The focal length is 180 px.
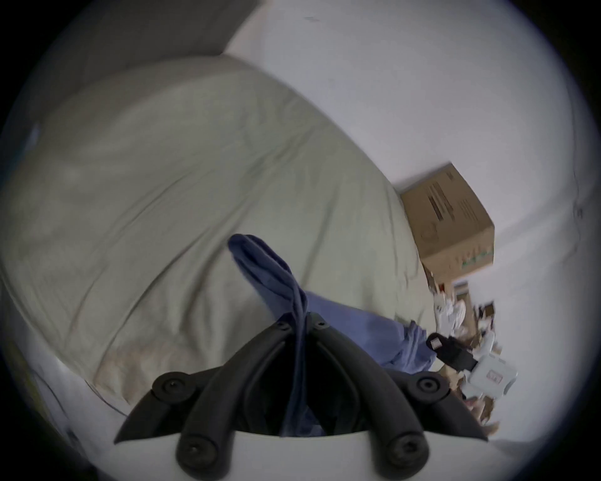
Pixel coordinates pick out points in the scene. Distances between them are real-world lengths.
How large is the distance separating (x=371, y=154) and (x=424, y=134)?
0.391 meters

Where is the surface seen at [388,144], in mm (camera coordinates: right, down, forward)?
(550, -606, 927)

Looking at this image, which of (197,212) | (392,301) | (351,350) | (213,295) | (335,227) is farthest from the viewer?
(392,301)

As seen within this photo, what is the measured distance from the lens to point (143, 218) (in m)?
0.155

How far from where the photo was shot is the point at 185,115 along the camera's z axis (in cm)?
24.3

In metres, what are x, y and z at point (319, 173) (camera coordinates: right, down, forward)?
(0.049, -0.181, 0.453)

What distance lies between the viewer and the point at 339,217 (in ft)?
1.398

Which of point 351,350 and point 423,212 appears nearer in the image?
point 351,350

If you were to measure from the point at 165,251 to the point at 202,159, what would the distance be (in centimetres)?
16.1

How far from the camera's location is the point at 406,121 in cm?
77.2

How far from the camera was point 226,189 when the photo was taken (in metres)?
0.249

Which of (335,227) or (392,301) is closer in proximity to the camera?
(335,227)

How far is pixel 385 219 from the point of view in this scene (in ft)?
2.170

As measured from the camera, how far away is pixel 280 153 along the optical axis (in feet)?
1.243

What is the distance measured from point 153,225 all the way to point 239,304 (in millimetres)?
141

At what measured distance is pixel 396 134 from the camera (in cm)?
85.8

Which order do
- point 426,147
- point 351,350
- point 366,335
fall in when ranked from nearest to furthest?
point 351,350, point 366,335, point 426,147

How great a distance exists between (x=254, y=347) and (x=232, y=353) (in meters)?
0.134

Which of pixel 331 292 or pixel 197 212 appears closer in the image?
pixel 197 212

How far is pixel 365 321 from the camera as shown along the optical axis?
0.302m

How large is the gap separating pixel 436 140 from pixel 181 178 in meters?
1.330

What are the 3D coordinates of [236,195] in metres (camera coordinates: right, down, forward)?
(-0.099, -0.070, 0.257)

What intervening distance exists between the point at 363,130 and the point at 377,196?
0.481 meters
